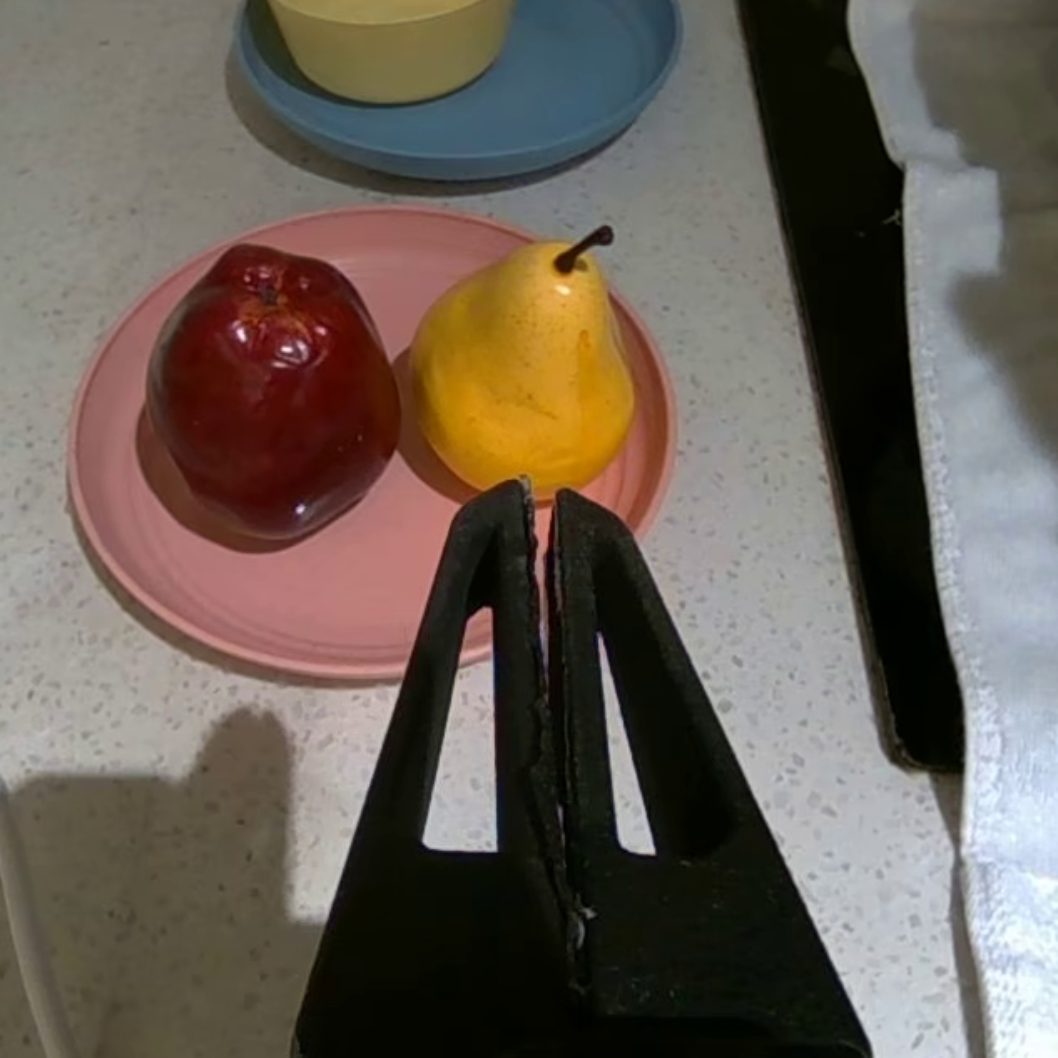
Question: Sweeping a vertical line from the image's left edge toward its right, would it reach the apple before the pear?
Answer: yes

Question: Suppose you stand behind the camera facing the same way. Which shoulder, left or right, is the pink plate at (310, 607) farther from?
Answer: right

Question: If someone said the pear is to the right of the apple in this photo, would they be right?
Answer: yes

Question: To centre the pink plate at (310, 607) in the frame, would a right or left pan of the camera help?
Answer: left

